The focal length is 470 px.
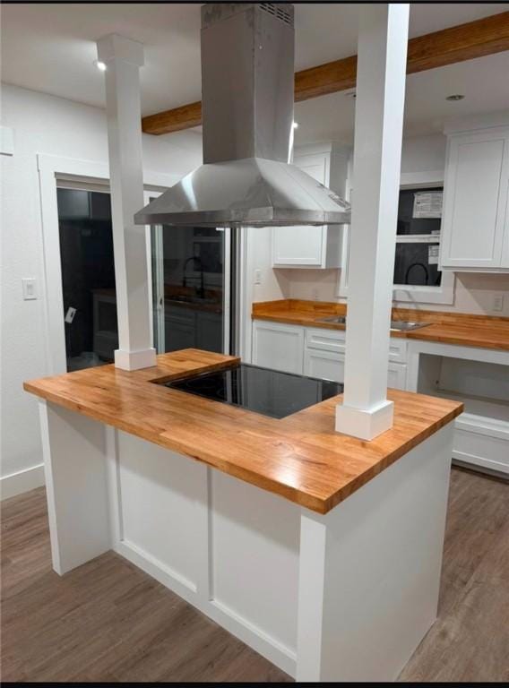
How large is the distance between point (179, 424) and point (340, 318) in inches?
110

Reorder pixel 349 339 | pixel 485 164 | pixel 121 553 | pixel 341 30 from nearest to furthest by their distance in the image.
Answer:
pixel 349 339 < pixel 341 30 < pixel 121 553 < pixel 485 164

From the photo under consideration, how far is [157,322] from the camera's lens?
372 cm

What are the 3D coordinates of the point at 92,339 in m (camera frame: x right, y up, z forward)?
(-1.15, 0.03, 3.34)

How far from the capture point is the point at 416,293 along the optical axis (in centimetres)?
385

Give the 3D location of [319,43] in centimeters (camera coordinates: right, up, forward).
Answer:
(28, 131, 205)

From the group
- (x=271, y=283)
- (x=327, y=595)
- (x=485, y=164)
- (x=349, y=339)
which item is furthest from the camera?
(x=271, y=283)

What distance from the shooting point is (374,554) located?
1.46 m

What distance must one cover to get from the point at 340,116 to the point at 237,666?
10.2ft

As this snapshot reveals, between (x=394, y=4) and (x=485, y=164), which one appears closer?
(x=394, y=4)

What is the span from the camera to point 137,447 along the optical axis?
7.04 feet

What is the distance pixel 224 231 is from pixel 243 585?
2961 millimetres

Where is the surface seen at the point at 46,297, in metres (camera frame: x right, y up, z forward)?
(-1.29, 0.29, 2.92)

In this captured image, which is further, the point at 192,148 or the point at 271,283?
the point at 271,283

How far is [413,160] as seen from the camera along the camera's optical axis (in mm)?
3719

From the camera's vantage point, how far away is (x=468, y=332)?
328cm

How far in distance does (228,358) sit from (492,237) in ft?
6.58

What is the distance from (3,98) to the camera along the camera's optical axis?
2.59m

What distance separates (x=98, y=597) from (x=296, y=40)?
2.58m

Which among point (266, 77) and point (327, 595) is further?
point (266, 77)

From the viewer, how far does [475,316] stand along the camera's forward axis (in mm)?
3557

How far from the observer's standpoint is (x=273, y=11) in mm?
1742

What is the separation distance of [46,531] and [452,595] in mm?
2064
